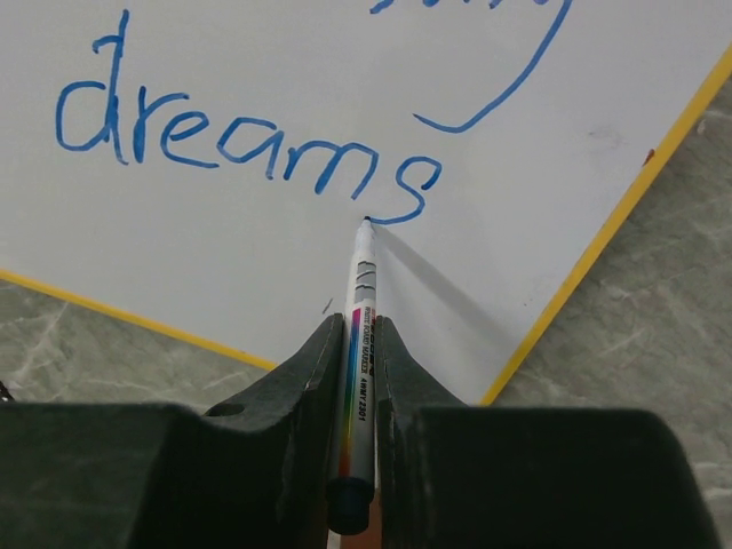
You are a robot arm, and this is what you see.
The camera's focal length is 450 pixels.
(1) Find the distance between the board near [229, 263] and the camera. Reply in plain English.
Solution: I'd estimate 0.223 m.
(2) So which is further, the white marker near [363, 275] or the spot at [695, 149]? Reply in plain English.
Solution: The spot at [695, 149] is further away.
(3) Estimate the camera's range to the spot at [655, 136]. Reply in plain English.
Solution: I'd say 0.173 m.
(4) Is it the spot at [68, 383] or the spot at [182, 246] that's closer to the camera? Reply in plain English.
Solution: Pretty sure it's the spot at [182, 246].
